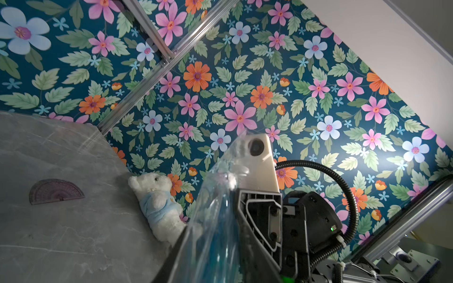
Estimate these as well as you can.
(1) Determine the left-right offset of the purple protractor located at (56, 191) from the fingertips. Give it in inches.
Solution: 14.3 inches to the left
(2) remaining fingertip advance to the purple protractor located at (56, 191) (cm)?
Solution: 20.6 centimetres
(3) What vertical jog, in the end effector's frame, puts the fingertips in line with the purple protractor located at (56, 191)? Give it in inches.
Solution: 6.4 inches down
